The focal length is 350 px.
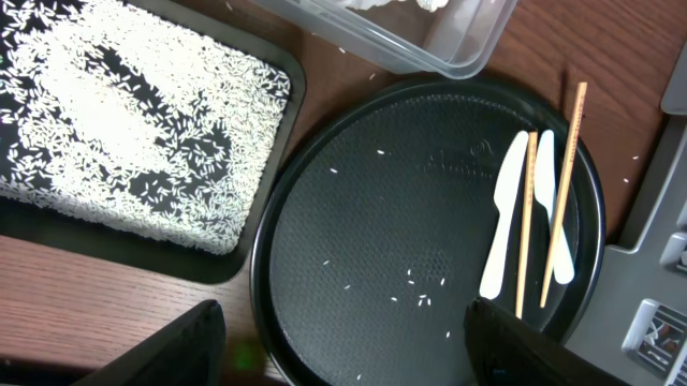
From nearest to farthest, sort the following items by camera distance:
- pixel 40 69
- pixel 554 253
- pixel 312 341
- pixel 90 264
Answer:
pixel 40 69
pixel 90 264
pixel 312 341
pixel 554 253

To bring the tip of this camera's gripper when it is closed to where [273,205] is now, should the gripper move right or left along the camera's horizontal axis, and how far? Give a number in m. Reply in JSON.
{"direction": "left", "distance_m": 0.058}

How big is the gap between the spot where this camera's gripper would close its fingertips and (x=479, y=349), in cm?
3.7

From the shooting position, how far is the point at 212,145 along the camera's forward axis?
28.2 cm

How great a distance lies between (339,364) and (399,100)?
0.263m

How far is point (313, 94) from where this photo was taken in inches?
11.51

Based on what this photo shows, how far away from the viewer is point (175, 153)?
27.7 cm

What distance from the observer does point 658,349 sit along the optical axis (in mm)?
325

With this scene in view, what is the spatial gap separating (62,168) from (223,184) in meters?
0.118

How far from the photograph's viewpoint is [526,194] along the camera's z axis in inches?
13.72

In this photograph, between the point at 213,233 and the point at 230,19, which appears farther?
the point at 213,233

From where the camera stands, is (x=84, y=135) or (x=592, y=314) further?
(x=592, y=314)

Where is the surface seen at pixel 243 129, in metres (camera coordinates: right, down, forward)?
(-0.084, -0.052, 0.283)

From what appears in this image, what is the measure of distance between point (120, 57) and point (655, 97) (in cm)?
50.0

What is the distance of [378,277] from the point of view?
0.339 meters

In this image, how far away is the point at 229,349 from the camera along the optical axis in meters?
0.329

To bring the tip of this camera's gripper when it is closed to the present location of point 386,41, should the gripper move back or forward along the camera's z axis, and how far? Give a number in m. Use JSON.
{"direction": "forward", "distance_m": 0.108}

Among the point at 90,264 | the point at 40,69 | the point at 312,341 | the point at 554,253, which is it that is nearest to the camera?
the point at 40,69

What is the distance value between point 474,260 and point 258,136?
9.63 inches

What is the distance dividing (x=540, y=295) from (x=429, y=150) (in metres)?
0.215

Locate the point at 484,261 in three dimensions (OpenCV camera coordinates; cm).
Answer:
(14.3, 7.0, 35.9)

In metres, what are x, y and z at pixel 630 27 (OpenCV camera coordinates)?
(0.278, -0.163, 0.337)

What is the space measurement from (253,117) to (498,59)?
226mm

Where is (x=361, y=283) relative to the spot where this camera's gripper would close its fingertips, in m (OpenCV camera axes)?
(0.016, 0.053, 0.241)

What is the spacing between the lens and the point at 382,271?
33.8 centimetres

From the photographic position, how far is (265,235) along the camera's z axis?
29.0 centimetres
